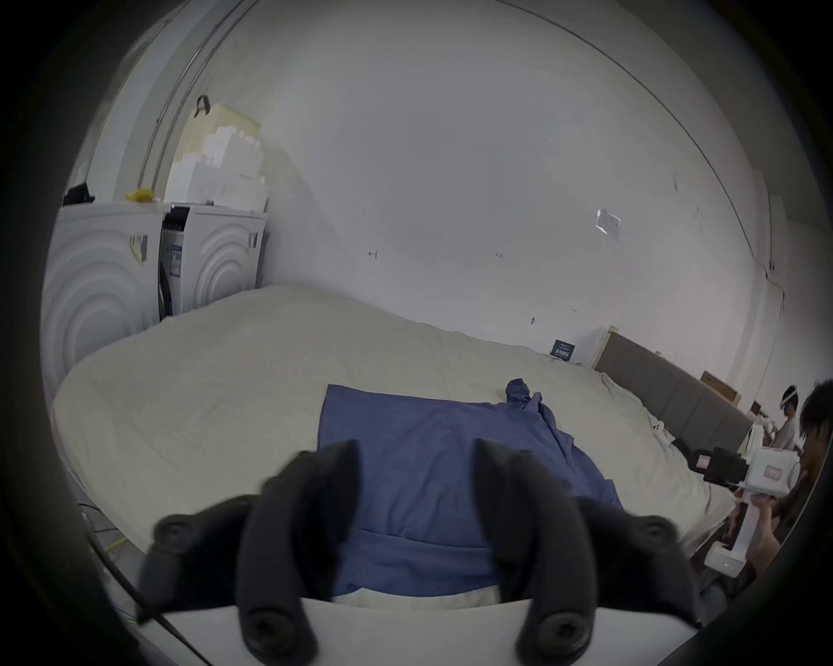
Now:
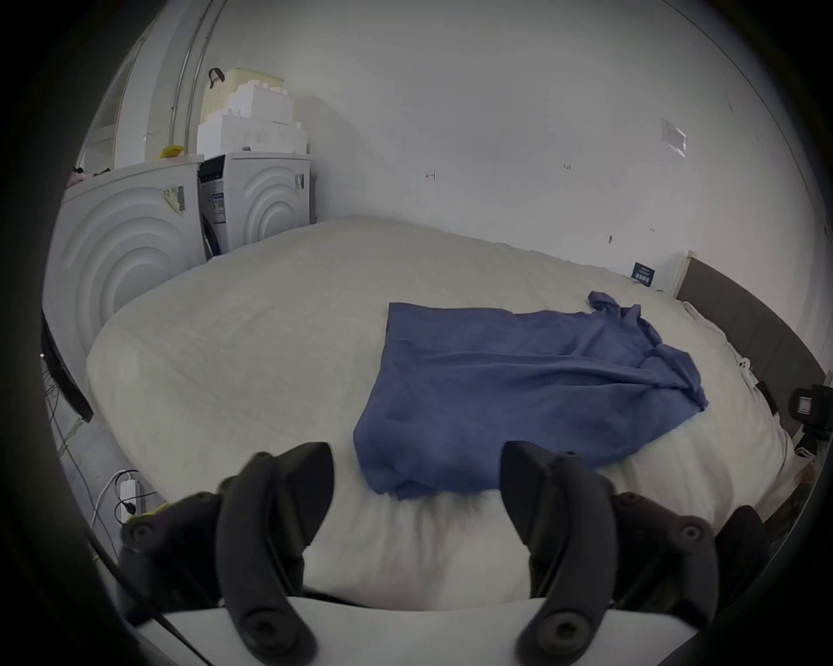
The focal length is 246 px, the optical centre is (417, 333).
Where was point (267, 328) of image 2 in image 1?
[223, 420]
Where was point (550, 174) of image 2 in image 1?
[482, 263]
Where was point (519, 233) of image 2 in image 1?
[446, 315]
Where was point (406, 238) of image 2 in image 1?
[341, 321]
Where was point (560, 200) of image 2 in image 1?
[488, 287]
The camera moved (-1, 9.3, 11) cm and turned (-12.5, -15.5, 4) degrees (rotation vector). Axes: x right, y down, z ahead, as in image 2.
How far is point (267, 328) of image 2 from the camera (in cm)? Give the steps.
Match in image 1: (223, 420)
Lens distortion: too large to triangulate
Estimated depth ~ 30.2 cm
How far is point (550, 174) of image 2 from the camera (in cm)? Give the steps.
Match in image 1: (482, 263)
Lens distortion: too large to triangulate
Estimated depth ~ 90.1 cm
